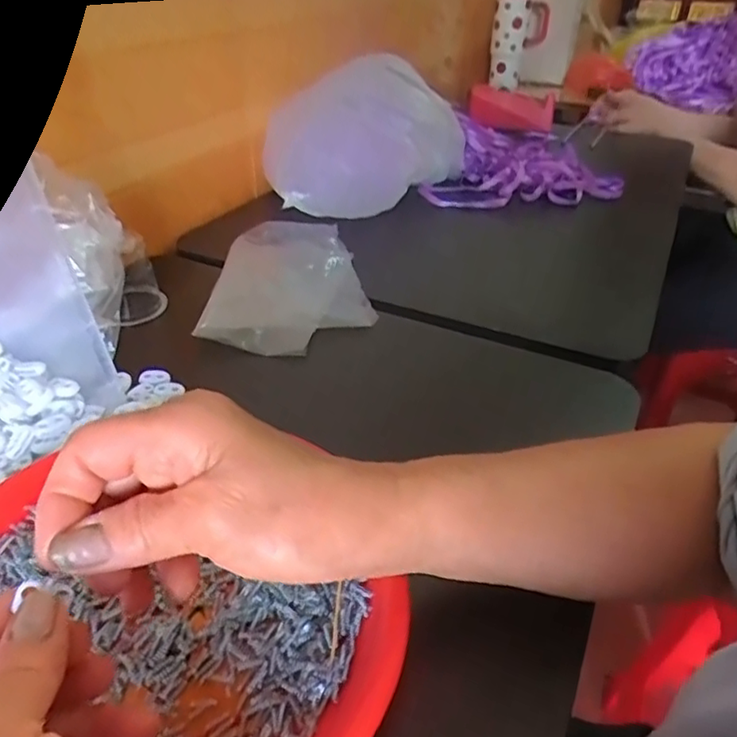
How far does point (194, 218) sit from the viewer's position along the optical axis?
0.705 metres

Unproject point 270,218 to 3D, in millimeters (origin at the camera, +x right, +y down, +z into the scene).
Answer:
(-109, -166, 680)

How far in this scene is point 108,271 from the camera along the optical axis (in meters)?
0.452

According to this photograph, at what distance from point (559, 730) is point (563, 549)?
4.72 inches

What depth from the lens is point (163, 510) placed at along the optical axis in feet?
0.700

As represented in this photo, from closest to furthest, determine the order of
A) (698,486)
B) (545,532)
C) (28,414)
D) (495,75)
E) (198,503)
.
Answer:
(198,503)
(545,532)
(698,486)
(28,414)
(495,75)

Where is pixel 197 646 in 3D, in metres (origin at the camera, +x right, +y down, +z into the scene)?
(-0.080, 0.129, 0.286)

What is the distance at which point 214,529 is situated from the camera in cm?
20.7

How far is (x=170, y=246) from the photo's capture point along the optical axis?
0.666 metres

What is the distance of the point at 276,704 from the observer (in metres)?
0.266

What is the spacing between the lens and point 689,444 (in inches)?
13.03

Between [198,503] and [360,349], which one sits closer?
[198,503]

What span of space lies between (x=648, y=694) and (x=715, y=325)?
2.067 feet

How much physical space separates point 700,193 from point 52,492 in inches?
57.75

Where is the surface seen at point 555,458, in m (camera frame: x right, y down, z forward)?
(0.093, 0.045, 0.305)

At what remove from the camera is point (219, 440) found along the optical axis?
0.212 metres

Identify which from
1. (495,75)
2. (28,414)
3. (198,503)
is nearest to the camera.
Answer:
(198,503)

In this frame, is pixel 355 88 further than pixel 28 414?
Yes

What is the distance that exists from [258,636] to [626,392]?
0.351 meters

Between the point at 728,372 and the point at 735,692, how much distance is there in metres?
1.120

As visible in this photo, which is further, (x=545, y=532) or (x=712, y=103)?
(x=712, y=103)

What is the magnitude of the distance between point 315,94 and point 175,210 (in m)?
0.196

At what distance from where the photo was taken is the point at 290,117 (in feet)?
2.265
